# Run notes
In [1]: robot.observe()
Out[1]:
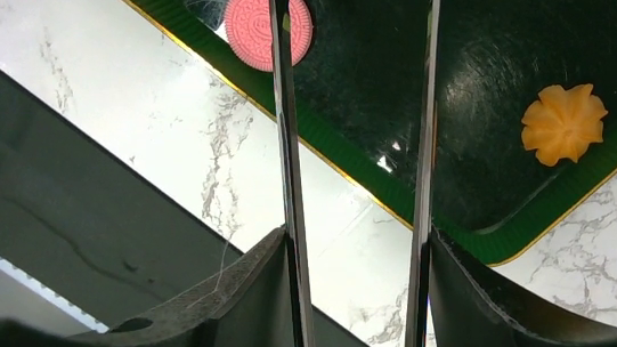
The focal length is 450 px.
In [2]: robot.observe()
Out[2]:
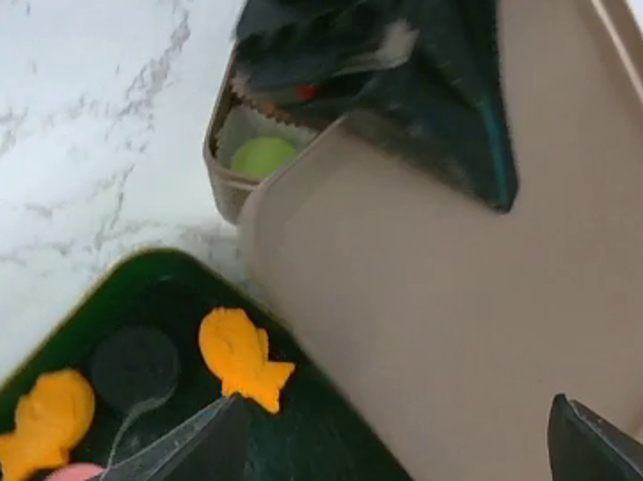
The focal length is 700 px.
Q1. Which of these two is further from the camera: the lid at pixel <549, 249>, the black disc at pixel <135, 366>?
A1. black disc

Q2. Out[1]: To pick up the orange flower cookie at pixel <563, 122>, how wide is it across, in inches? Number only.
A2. 1.6

